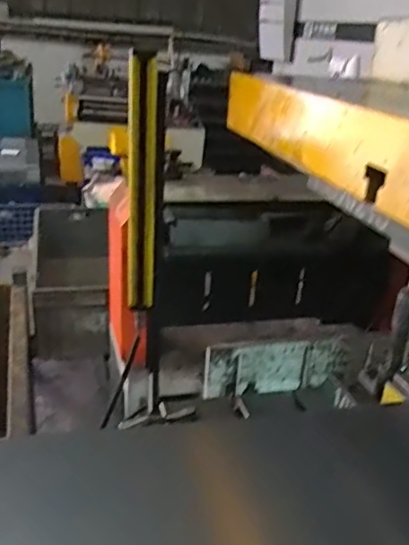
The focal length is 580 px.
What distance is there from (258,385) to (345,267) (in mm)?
424

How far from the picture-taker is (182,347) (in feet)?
5.33

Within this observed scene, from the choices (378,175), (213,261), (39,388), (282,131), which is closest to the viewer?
(378,175)

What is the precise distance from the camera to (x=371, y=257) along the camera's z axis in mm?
1565

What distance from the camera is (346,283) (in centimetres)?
161.1

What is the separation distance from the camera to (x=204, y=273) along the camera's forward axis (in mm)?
1487

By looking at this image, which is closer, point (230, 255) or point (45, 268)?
point (230, 255)

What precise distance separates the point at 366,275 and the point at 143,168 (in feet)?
2.49

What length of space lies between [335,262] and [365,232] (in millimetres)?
111

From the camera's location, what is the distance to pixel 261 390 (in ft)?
4.57

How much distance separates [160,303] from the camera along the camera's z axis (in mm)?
1452

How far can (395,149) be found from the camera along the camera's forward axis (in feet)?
1.76

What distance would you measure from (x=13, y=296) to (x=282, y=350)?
89.0cm

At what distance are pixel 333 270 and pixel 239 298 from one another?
0.27 m

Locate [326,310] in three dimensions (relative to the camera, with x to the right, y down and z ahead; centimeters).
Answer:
(34.9, 11.0, 166.1)

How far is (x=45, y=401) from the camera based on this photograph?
2.63 m

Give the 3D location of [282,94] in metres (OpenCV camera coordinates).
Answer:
(0.103, -0.235, 0.781)

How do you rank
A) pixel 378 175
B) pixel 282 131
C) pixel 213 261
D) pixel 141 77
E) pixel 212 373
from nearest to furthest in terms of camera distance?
pixel 378 175
pixel 282 131
pixel 141 77
pixel 212 373
pixel 213 261

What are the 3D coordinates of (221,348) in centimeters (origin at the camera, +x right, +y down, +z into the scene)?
(4.1, 17.6, 133.7)

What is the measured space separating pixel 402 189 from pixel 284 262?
1.01 m

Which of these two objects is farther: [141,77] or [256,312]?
[256,312]

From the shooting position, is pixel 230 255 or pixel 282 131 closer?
pixel 282 131

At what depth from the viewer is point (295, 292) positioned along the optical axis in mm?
1592
